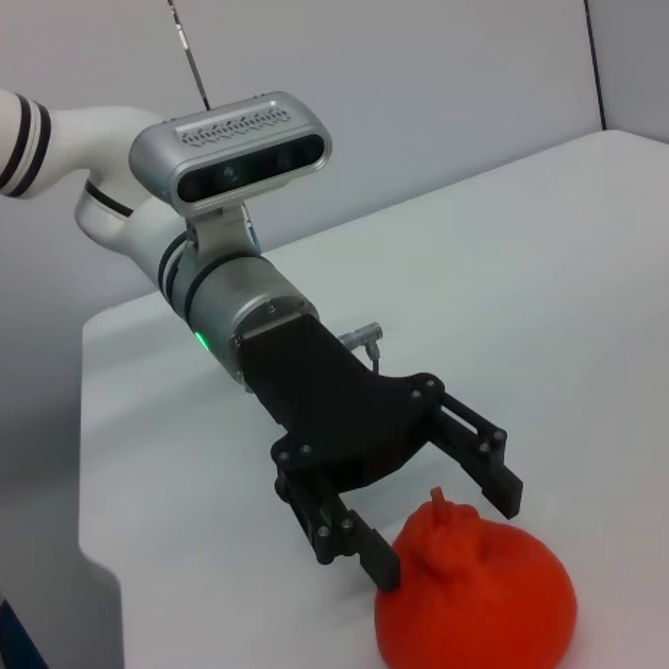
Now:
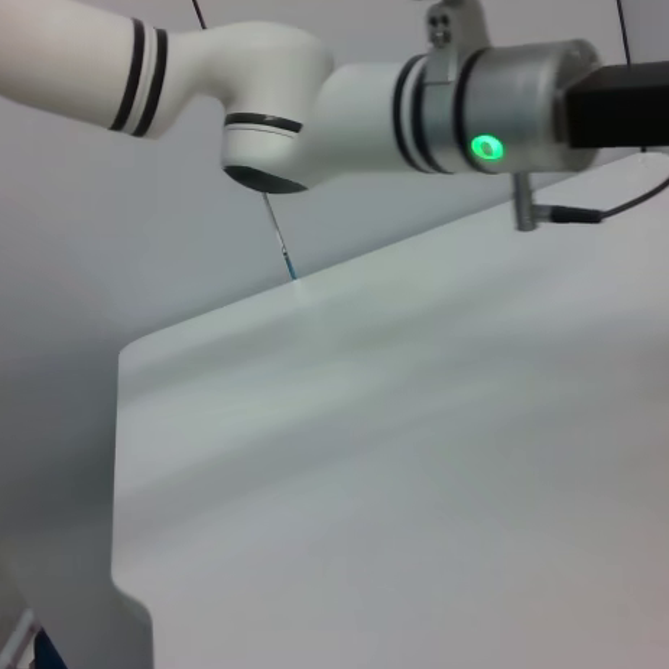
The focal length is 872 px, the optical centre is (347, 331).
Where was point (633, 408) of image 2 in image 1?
[589, 377]
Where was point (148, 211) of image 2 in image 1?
hidden
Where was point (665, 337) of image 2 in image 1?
[620, 309]
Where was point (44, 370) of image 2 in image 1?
[5, 342]
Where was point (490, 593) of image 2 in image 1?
hidden
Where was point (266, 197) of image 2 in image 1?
hidden
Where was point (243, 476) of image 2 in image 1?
[209, 445]
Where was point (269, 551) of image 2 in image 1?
[235, 517]
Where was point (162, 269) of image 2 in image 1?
hidden
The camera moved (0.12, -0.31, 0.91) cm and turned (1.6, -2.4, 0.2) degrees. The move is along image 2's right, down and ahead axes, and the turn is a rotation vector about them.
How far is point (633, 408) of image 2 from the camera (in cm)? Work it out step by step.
Match in image 1: (589, 377)
Lens distortion: small
With the camera's turn undone = (589, 377) rotated by (-1.6, 2.4, -0.2) degrees = (630, 401)
Parallax in y = 401 − 408 = -7 px, too small to triangulate
Depth ≈ 52.6 cm
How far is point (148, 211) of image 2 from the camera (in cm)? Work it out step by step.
Match in image 1: hidden, so can't triangulate
Depth ≈ 84.3 cm
